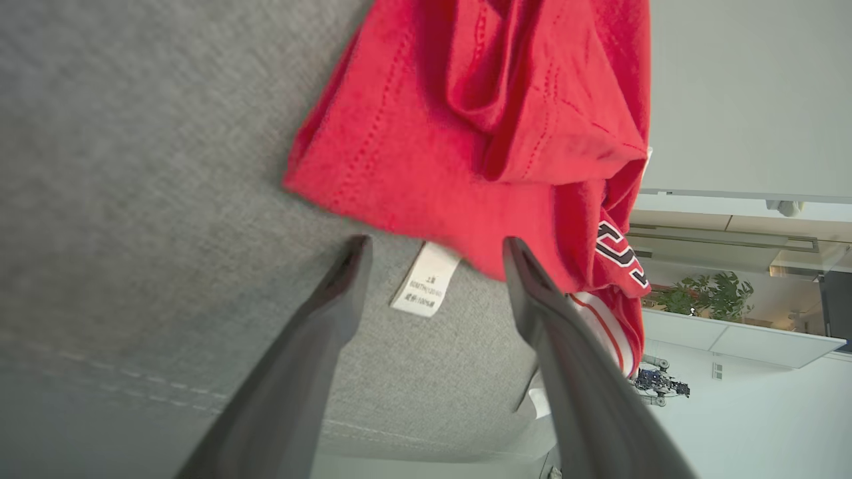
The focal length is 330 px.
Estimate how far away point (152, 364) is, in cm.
7.5
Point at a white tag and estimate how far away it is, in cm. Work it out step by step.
Position in the image: (421, 293)
Endpoints: (410, 312), (447, 248)
Size in the image = √((447 - 410)² + (312 - 248)²) = 74 px
Actual size ≈ 2.8 cm
Depth = focal length · actual size / size in the image = 330 · 2.8 / 74 = 12.5 cm
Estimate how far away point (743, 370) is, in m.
2.789
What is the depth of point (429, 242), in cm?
12.0
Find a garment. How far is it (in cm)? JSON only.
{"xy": [471, 142], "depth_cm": 11.2}
